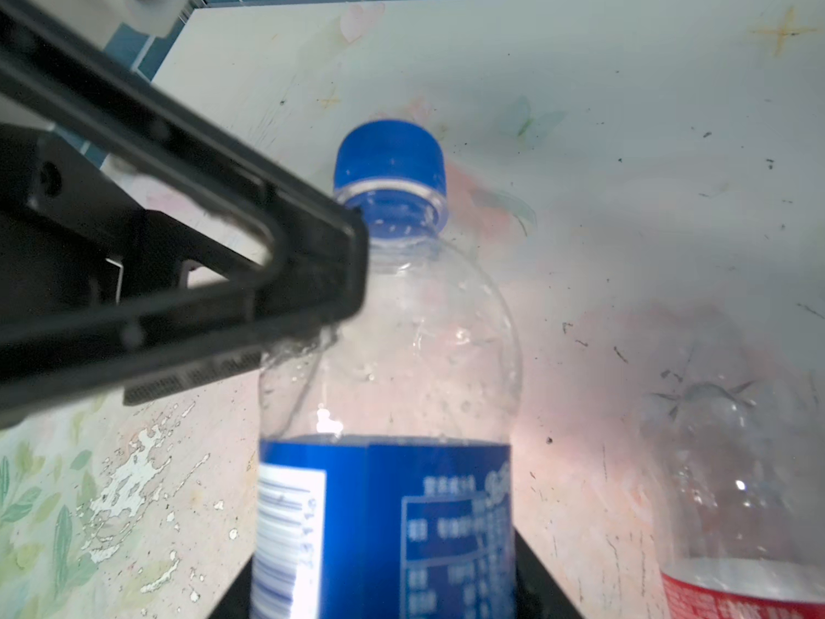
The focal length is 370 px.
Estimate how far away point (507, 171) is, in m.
0.269
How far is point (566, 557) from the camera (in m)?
0.192
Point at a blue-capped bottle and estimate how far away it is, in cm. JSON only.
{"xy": [343, 508], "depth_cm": 5.5}
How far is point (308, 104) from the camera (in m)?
0.374
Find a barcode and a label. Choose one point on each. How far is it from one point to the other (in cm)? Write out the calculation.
Barcode: pixel (292, 490), depth ≈ 5.9 cm
Label: pixel (383, 556), depth ≈ 5.2 cm
Offset in the image plane ≈ 1.6 cm
Depth offset = 5.9 - 5.2 = 0.7 cm
Straight-line distance = √(offset in the image plane² + depth offset²) = √(1.6² + 0.7²) = 1.7 cm
